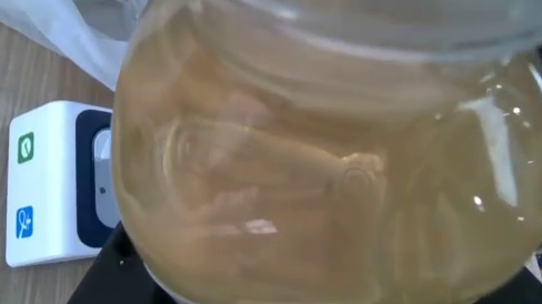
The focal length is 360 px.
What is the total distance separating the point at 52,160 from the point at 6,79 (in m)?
0.081

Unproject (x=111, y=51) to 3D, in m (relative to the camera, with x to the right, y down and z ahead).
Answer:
(-0.116, -0.073, 0.264)

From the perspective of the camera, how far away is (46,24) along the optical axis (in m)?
0.218

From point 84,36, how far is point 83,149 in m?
0.080

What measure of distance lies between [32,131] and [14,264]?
0.080m

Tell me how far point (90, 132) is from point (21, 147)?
45 millimetres

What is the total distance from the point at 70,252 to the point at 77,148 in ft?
0.198

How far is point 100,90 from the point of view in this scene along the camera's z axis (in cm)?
29.5

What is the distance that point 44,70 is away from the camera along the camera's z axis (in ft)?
0.859

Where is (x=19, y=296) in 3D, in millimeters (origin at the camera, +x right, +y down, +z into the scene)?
(-154, 89, 213)

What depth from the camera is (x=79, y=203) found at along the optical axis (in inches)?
8.01

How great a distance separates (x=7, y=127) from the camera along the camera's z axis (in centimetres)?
23.2

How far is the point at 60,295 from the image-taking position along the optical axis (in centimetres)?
23.2

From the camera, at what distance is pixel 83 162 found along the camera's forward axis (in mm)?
212

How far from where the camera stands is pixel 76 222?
0.652 ft

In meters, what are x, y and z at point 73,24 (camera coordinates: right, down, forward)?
(-0.126, -0.082, 0.231)

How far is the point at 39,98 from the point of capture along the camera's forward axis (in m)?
0.253
